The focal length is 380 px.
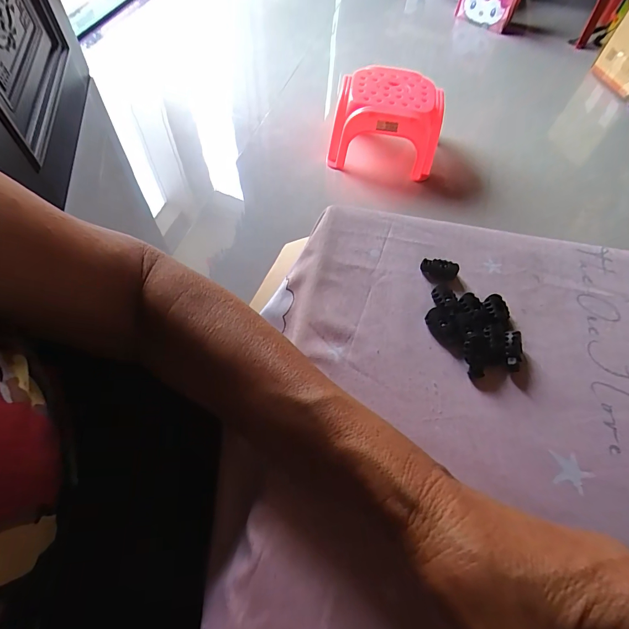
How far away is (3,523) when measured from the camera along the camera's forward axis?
0.428 feet

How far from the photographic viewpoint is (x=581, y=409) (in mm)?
248

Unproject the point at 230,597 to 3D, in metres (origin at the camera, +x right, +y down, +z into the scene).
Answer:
(-0.043, 0.144, 0.191)

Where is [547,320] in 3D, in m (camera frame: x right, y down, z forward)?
(0.177, 0.005, 0.285)

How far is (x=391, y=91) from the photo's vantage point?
101.9 centimetres

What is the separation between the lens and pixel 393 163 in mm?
1110

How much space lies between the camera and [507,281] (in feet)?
0.994

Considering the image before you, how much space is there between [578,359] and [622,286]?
0.087 meters

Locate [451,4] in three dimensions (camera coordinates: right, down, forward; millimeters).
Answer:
(616, -1397, 1690)

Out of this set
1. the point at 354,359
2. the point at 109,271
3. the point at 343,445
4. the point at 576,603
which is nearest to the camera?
the point at 576,603

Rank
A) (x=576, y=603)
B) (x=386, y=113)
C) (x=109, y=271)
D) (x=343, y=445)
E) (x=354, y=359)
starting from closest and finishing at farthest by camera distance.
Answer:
(x=576, y=603), (x=343, y=445), (x=109, y=271), (x=354, y=359), (x=386, y=113)

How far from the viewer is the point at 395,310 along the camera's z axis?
0.918ft

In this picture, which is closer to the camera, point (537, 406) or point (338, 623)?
point (338, 623)

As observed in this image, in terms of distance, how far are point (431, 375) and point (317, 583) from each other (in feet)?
0.457

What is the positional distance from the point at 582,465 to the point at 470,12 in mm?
2002

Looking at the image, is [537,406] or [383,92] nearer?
[537,406]

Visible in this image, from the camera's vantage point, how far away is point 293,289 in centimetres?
30.9

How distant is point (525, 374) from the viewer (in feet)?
0.847

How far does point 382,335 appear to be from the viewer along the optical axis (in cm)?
26.9

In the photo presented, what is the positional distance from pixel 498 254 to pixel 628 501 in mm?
188

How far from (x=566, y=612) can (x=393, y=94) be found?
3.750 feet

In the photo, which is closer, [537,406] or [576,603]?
[576,603]

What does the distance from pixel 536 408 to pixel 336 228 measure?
202 millimetres
